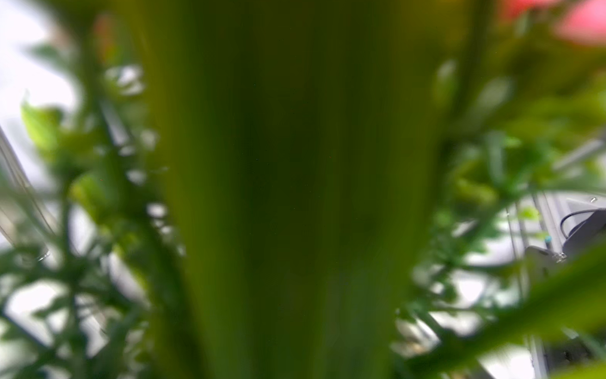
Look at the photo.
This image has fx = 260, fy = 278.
Guess how far the point at (x=97, y=229) is from the lens. Give it in centimeters.
6.6 centimetres.
Estimate the camera's range to the point at (x=447, y=333). Give it in centimeters.
7.4 centimetres.
If I drew a straight line from the point at (x=156, y=342) to the point at (x=447, y=333), how long would it be, in centimeters?
7.7 centimetres.
Which of these is closer to the viewer: the point at (x=141, y=90) or the point at (x=452, y=333)?
The point at (x=141, y=90).
How far away from the viewer does the point at (x=399, y=353) sit, in centimeters?
7.5 centimetres.
What's the spatial distance between the point at (x=97, y=229) and the point at (x=141, y=90), in centimeters?
4.1 centimetres.
Let me check the distance from the point at (x=399, y=353) to the point at (x=83, y=117). Give it in centimeters.
9.9 centimetres.
What's the distance from my viewpoint to the point at (x=156, y=342), in centimeters?
6.5 centimetres.
